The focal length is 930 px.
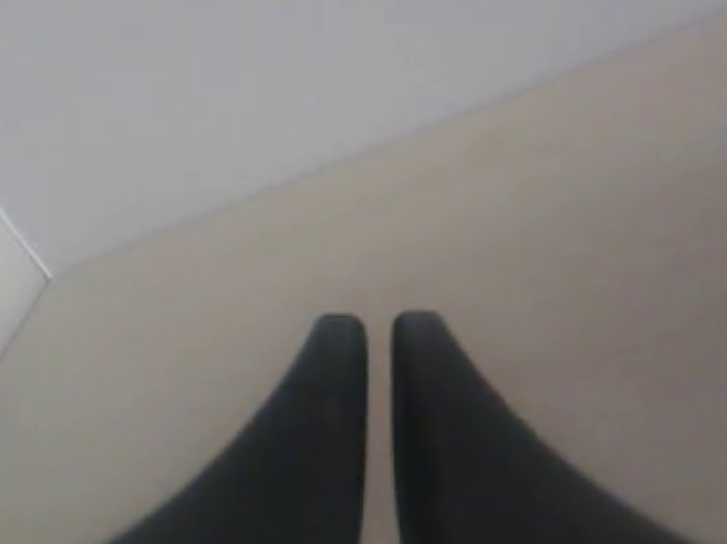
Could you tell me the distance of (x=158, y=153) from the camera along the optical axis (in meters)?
0.73

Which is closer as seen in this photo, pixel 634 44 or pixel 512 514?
pixel 512 514

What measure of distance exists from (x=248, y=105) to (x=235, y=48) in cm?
4.7

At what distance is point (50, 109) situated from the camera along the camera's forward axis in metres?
0.71

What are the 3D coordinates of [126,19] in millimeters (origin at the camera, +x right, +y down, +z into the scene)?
(-171, -181, 663)

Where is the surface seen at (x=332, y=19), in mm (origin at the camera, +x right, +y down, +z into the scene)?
(-23, -181, 658)

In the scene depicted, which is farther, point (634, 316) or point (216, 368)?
point (216, 368)

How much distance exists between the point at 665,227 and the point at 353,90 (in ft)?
0.96

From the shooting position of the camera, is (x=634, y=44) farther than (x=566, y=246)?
Yes

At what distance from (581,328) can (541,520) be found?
0.38 m

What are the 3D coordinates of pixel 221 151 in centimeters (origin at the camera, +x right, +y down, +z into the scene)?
(-11.1, -9.4, 72.5)

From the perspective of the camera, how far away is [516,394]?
42.7 cm

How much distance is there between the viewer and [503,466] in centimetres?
8.4

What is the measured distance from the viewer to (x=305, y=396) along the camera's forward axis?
10.3 cm

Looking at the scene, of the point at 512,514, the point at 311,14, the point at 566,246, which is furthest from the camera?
the point at 311,14

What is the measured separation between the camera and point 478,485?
0.266 feet

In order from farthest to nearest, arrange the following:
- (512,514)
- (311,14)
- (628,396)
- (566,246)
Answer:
(311,14)
(566,246)
(628,396)
(512,514)

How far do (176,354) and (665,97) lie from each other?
0.35 m

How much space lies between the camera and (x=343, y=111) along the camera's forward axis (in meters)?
0.70

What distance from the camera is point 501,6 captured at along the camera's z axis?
645 mm

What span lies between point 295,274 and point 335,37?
0.597ft

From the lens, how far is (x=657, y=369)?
401 mm

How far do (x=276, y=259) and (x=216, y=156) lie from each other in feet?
0.43
